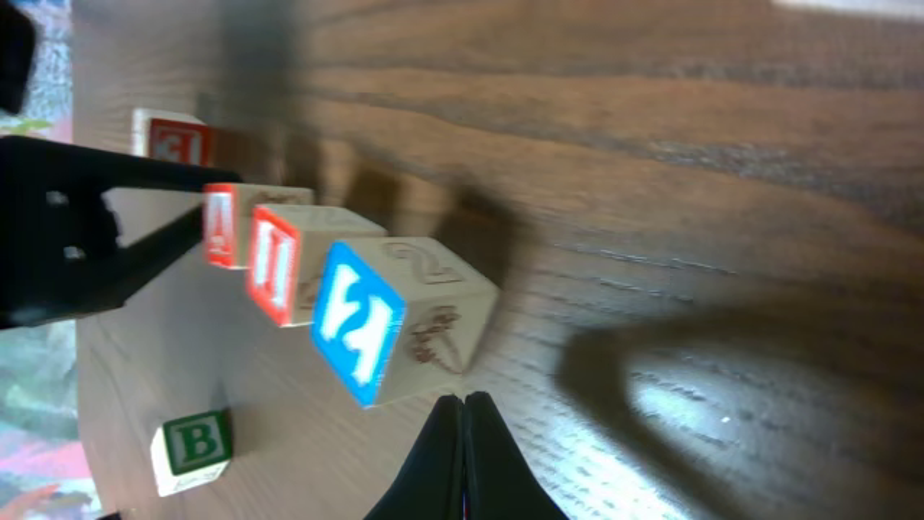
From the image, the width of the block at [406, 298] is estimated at 4.1cm.
